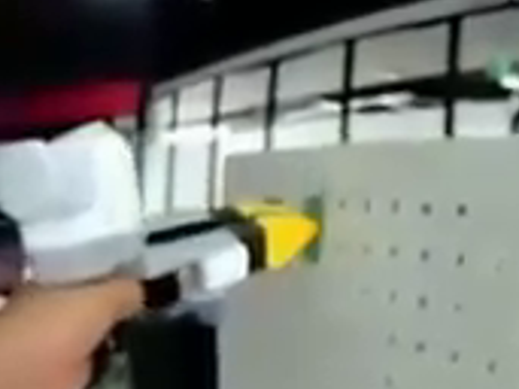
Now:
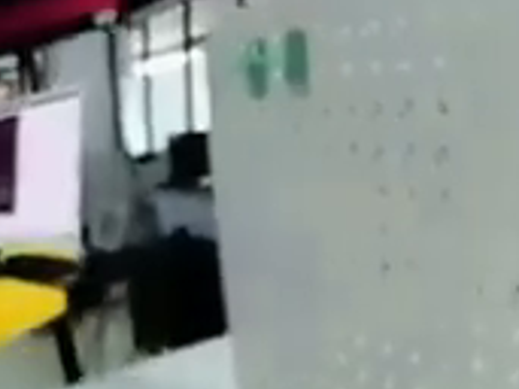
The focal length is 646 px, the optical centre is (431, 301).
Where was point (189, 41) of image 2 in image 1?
[217, 117]
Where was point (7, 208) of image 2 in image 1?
[10, 293]
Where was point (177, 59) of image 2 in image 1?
[204, 133]
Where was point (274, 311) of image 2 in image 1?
out of view
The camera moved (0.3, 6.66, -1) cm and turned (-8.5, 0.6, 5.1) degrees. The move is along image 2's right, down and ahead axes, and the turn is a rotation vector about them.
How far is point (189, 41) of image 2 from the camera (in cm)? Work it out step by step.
In image 1: (217, 117)
Lens distortion: too large to triangulate
Depth by eye ≈ 479.8 cm
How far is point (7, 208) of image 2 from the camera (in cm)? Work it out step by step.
In image 1: (10, 293)
Lens distortion: too large to triangulate
Depth by eye ≈ 83.3 cm
